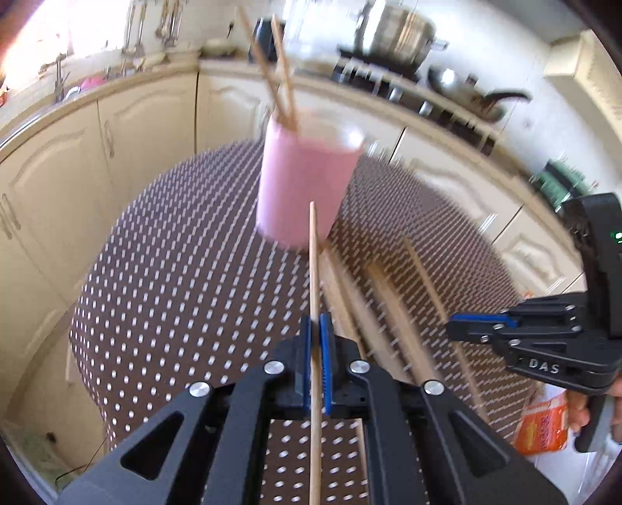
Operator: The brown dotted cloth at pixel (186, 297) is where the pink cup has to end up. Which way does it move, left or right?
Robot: Left.
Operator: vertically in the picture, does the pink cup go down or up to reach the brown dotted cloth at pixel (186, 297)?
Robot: Down.
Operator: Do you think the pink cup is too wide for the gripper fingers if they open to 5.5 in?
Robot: No.
